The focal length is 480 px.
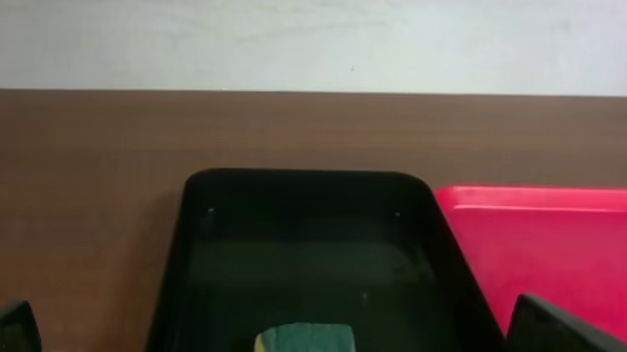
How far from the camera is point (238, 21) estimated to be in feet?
1.879

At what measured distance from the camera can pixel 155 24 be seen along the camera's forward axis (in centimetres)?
56.1

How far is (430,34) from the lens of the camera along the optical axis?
0.611 metres

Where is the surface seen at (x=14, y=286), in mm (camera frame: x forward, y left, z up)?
(309, 201, -75)

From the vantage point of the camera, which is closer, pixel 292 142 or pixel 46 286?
pixel 46 286

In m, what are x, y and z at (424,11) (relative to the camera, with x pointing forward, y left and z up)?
(0.593, -0.136, 0.205)

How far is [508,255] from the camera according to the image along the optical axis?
384mm

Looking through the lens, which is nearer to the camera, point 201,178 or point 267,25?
point 201,178

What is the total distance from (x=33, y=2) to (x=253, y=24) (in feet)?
0.853

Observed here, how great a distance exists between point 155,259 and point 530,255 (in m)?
0.286

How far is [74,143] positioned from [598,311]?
47.4 cm

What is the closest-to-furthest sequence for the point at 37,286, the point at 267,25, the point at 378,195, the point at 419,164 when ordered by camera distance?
the point at 37,286
the point at 378,195
the point at 419,164
the point at 267,25

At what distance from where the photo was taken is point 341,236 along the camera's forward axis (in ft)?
1.245

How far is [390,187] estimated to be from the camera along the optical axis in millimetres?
392

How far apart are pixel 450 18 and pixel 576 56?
7.38 inches

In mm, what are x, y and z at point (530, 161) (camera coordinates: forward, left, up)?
(516, -226, 16)

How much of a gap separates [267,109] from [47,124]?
247 millimetres

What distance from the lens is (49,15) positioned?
53.9cm

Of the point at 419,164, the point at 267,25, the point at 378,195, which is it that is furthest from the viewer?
the point at 267,25

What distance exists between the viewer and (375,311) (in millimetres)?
320

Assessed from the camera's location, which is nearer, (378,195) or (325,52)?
(378,195)

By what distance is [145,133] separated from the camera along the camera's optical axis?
0.504m

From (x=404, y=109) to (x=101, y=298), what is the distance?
16.66 inches
